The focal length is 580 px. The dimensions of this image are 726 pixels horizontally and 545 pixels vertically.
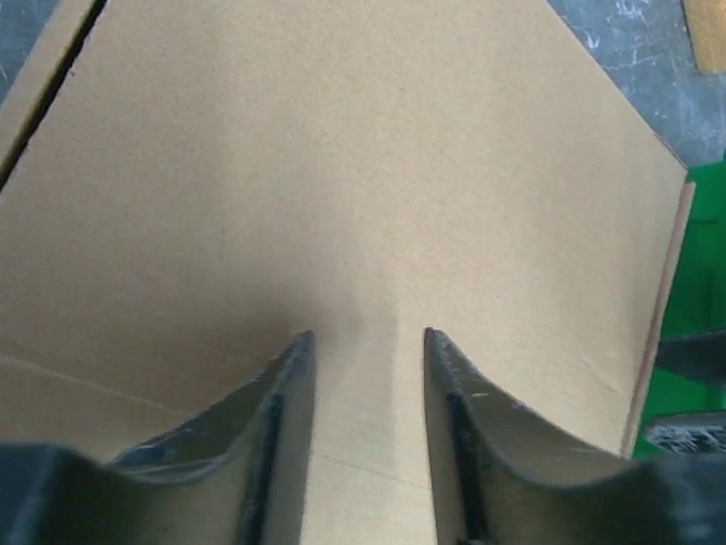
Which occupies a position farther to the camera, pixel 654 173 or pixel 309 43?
pixel 654 173

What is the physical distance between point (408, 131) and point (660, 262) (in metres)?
0.163

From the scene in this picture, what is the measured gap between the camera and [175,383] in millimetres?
149

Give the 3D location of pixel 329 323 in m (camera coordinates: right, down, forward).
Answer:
(-0.010, 0.015, 0.174)

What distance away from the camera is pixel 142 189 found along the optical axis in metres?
0.144

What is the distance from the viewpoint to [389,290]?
186 millimetres

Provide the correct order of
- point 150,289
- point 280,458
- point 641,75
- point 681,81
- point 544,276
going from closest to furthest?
point 280,458, point 150,289, point 544,276, point 641,75, point 681,81

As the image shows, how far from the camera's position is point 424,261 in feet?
0.639

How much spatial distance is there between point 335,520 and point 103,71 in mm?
139

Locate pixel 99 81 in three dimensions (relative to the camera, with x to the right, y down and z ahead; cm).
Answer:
(-6.3, -4.6, 13.8)

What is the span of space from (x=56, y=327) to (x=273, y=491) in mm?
77

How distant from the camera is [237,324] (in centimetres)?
15.8

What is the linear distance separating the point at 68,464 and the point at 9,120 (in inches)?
4.80

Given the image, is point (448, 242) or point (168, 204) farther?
point (448, 242)

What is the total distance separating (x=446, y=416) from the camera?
10.2 cm

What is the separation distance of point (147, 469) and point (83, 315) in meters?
0.081

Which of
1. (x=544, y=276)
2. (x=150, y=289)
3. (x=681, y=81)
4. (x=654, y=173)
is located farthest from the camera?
(x=681, y=81)

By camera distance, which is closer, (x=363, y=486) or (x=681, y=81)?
(x=363, y=486)

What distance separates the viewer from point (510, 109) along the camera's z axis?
0.219 meters

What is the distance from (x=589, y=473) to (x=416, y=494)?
5.39 inches

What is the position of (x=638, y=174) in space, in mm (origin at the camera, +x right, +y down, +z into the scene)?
(130, -46, 269)

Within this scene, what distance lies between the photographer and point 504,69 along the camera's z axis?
218mm

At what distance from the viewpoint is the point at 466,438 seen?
0.282 feet
